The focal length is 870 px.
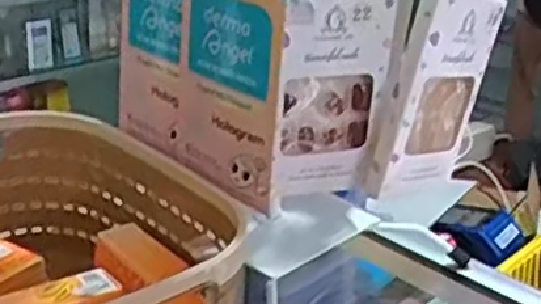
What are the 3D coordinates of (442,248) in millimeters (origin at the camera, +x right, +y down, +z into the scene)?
(116, 65, 580)

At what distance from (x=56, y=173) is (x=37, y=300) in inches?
5.14

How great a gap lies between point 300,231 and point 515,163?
31.37 inches

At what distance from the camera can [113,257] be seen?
492 mm

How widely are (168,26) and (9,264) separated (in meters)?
0.168

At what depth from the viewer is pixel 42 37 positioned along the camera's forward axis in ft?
6.619

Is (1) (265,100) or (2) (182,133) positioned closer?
(1) (265,100)

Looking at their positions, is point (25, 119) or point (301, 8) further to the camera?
point (25, 119)

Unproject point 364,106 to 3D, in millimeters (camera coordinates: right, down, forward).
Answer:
(52, -25, 477)

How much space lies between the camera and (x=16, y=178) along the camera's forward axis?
1.815ft

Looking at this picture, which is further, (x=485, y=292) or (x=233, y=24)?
(x=485, y=292)

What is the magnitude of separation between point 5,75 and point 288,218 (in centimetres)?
159.6

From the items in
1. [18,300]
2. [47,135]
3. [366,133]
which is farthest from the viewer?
[47,135]

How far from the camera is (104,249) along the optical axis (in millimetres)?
496

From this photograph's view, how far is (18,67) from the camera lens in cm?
203.5

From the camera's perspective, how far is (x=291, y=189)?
48.4 centimetres

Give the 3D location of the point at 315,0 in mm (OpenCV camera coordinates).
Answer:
(23, -77, 439)

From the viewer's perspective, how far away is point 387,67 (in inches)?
18.47

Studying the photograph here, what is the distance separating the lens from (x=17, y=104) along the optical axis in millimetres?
2045

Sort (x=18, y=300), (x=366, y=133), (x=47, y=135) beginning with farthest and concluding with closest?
1. (x=47, y=135)
2. (x=366, y=133)
3. (x=18, y=300)

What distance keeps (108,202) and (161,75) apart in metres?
0.091

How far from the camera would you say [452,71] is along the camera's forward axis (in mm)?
469

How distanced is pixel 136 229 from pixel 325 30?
16.5cm
